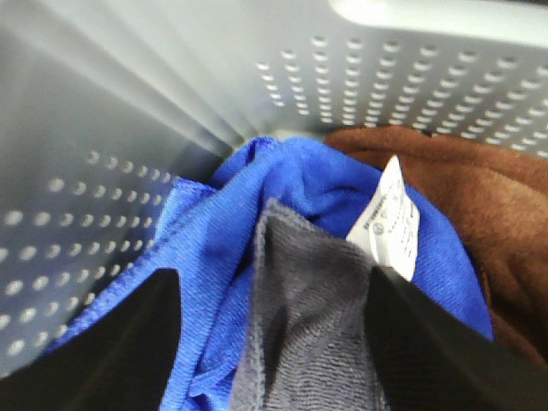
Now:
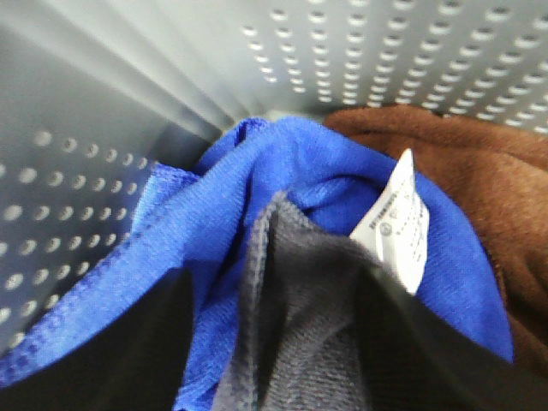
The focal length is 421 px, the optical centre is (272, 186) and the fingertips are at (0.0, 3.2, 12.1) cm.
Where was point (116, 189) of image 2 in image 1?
[145, 200]
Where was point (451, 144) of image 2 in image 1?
[438, 159]
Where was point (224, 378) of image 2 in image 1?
[240, 364]
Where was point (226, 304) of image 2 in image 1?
[241, 300]
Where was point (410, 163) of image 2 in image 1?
[397, 169]
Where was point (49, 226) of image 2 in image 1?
[92, 232]
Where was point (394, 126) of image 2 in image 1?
[388, 144]
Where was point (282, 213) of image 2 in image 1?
[284, 218]
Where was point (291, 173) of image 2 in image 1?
[297, 185]
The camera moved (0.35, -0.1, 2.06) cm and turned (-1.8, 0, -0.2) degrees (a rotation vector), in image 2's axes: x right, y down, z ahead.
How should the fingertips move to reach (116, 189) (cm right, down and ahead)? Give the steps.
In image 1: (145, 200)
Lens distortion: small
Corrected for the turn = (145, 200) rotated by (1.8, 0, 0.2) degrees = (145, 186)
Shift in x = 145 - 116 = 29 px
Pixels from centre = 145 - 272 = -127 px
Depth = (focal length * move right - pixels from centre * move ahead) / shift = (421 * 0.35 - (-127) * 2.06) / 29 = (147.35 - (-261.62)) / 29 = 408.97 / 29 = 14.1 cm
Right of the camera = (x - centre x) * depth / focal length = (116 - 272) * 14.1 / 421 = -5.2 cm
Down from the camera = (y - centre y) * depth / focal length = (189 - 186) * 14.1 / 421 = 0.1 cm
From the fingertips = (right, down, depth) - fingertips = (-5.2, 0.1, 14.1) - (0.0, 3.2, 12.1) = (-5.2, -3.1, 2.0) cm
Between the fingers? no
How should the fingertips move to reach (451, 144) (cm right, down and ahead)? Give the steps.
In image 1: (438, 159)
Lens distortion: small, but the parallax is too slight for a reliable depth
Estimated depth ≈ 16.7 cm
Right of the camera = (x - centre x) * depth / focal length = (451 - 272) * 16.7 / 421 = 7.1 cm
Down from the camera = (y - centre y) * depth / focal length = (144 - 186) * 16.7 / 421 = -1.7 cm
From the fingertips = (right, down, depth) - fingertips = (7.1, -1.7, 16.7) - (0.0, 3.2, 12.1) = (7.1, -4.9, 4.6) cm
Between the fingers? no
